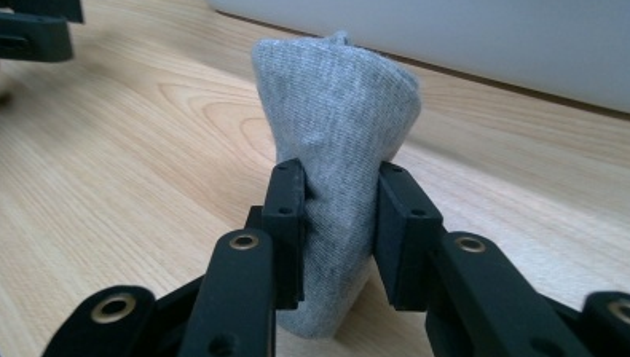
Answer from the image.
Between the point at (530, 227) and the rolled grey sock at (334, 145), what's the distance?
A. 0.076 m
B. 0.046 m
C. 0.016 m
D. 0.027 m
A. 0.076 m

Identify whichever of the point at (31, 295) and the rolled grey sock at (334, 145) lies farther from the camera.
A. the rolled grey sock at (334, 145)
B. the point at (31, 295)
B. the point at (31, 295)

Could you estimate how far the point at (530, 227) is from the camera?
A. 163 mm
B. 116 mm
B. 116 mm

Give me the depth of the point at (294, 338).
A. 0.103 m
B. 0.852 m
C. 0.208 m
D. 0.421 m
A. 0.103 m

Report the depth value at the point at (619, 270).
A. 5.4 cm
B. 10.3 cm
B. 10.3 cm

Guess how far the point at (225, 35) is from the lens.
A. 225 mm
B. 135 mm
A. 225 mm

